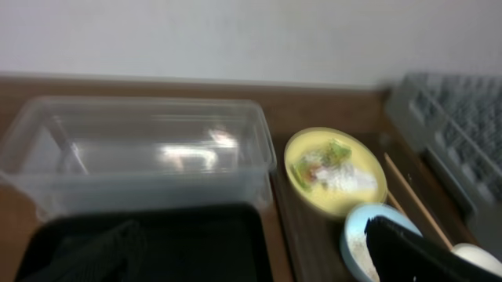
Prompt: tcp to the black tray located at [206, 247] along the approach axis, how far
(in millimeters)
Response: 178 mm

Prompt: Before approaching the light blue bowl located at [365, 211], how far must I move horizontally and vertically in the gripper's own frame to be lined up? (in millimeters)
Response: right 167 mm and down 189 mm

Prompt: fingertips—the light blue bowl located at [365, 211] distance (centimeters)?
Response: 33.7 cm

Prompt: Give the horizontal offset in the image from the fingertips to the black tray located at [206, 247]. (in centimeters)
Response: left 6.3 cm

